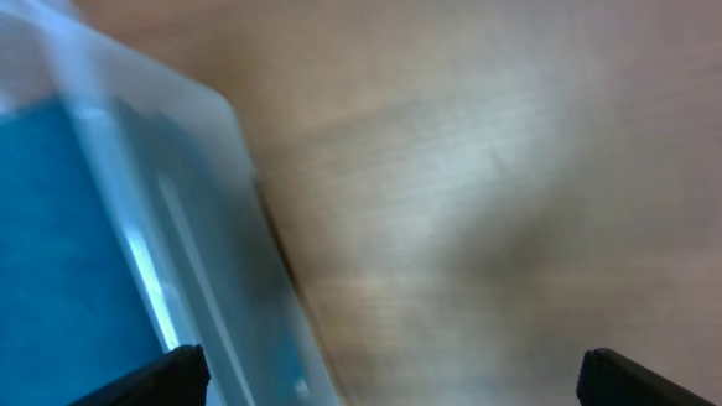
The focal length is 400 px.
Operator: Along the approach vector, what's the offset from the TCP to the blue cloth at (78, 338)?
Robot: 7 centimeters.
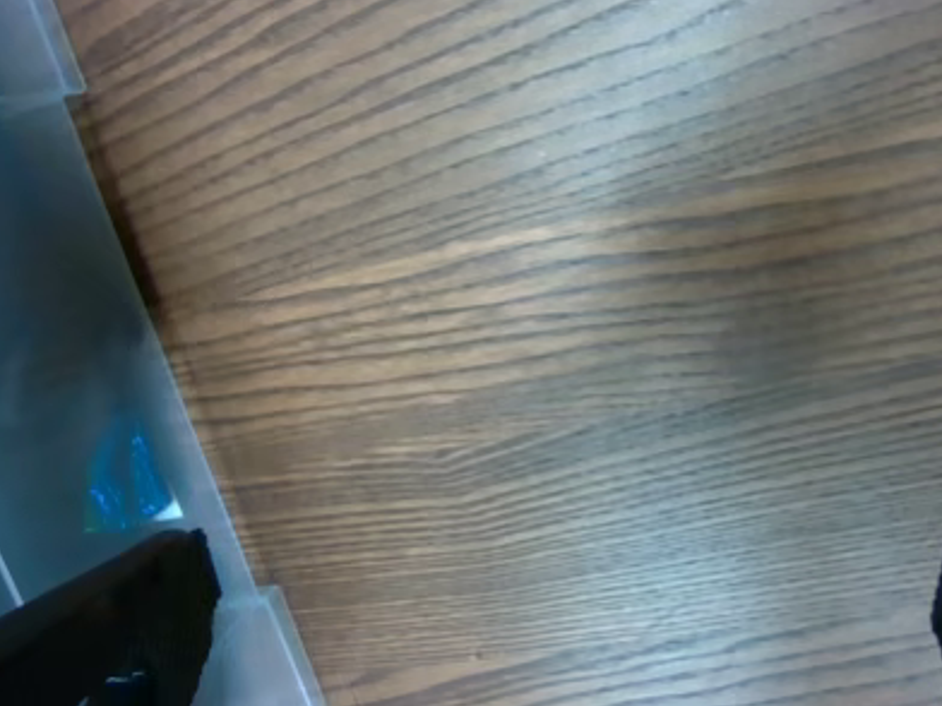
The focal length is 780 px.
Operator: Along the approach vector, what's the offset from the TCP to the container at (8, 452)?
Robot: 12 centimeters.
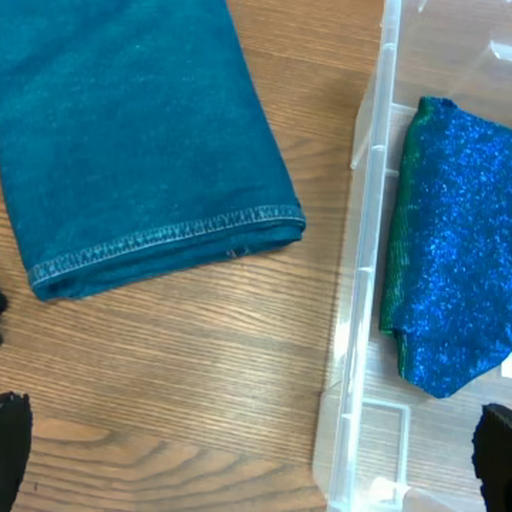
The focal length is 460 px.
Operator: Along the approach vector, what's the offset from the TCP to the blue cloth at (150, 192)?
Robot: 26 centimeters.
